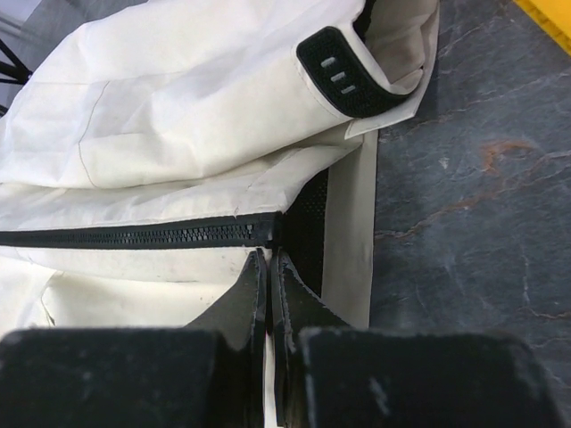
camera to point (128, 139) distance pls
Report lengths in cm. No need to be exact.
26 centimetres.
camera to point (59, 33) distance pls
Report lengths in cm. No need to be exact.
58 centimetres.
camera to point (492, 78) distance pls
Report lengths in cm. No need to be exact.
16 centimetres.
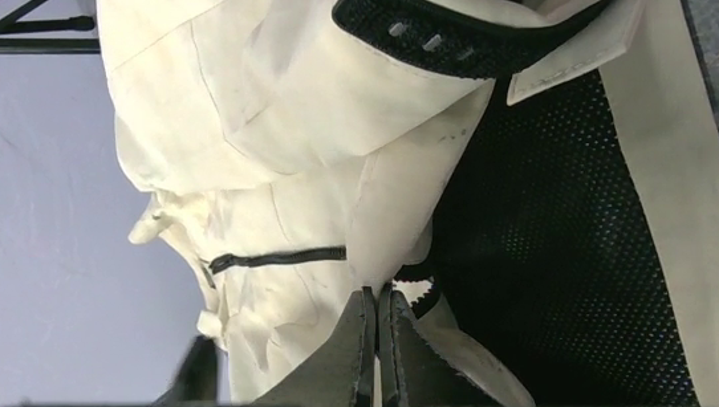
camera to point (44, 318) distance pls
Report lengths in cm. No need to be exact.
79 centimetres.
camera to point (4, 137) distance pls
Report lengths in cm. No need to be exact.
78 centimetres.
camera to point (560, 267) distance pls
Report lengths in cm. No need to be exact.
20 centimetres.
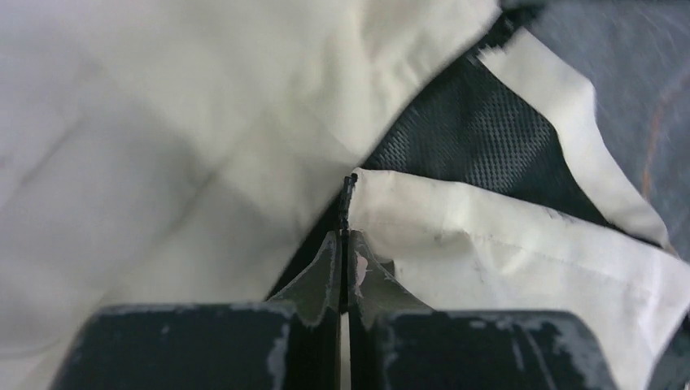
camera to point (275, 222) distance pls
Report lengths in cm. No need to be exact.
14 centimetres.
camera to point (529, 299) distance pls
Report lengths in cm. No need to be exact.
18 centimetres.
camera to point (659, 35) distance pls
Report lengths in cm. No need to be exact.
21 centimetres.
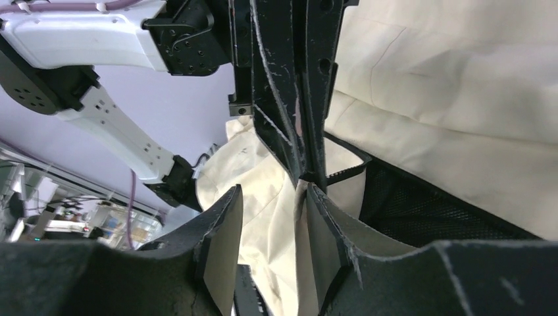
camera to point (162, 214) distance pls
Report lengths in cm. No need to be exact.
89 centimetres.
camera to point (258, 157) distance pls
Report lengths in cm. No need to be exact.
43 centimetres.
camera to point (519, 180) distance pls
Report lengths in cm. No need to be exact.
19 centimetres.
